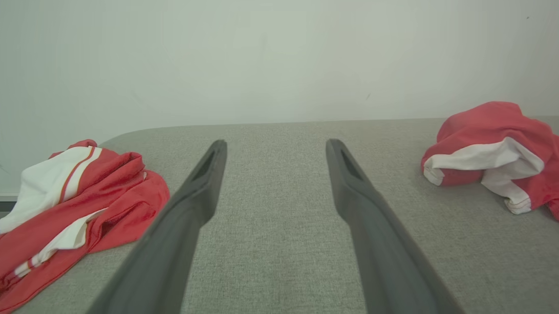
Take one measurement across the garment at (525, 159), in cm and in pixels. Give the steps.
Real size ≈ 9.8 cm
Endpoints: (508, 209), (540, 121)
Size in the image = √((540 − 508)² + (209 − 121)²) = 94 px
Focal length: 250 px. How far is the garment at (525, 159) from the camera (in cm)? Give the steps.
Depth = focal length × real size ÷ size in the image = 250 × 9.8 ÷ 94 = 26.1 cm
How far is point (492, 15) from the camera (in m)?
0.57
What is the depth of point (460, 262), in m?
0.21
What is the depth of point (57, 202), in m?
0.26
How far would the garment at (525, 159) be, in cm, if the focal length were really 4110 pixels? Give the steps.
Depth = focal length × real size ÷ size in the image = 4110 × 9.8 ÷ 94 = 428.5 cm
